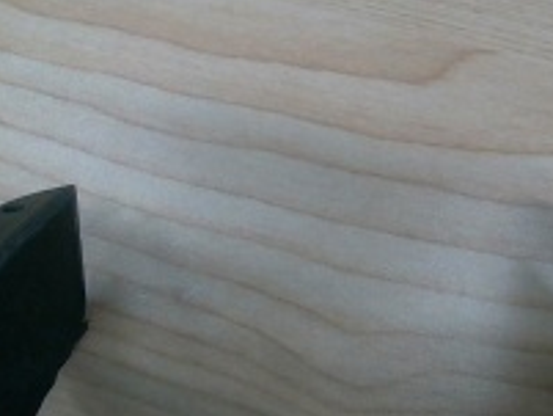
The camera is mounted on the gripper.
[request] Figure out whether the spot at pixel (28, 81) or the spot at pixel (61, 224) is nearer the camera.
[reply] Looks like the spot at pixel (61, 224).
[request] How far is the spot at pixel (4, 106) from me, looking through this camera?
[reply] Close to 11.9 centimetres.
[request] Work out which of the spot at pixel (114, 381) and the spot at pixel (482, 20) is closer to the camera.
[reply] The spot at pixel (114, 381), by the look of it.
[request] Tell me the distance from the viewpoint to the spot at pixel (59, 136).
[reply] Maybe 11.6 centimetres.
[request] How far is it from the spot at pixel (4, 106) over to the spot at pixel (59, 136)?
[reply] Estimated: 1.5 centimetres.
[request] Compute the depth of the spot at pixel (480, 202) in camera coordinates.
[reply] Somewhere near 11.0 centimetres.
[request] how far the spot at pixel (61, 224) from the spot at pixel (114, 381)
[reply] Around 2.9 centimetres.
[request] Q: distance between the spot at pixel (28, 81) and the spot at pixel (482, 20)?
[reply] Around 9.8 centimetres, point to point.
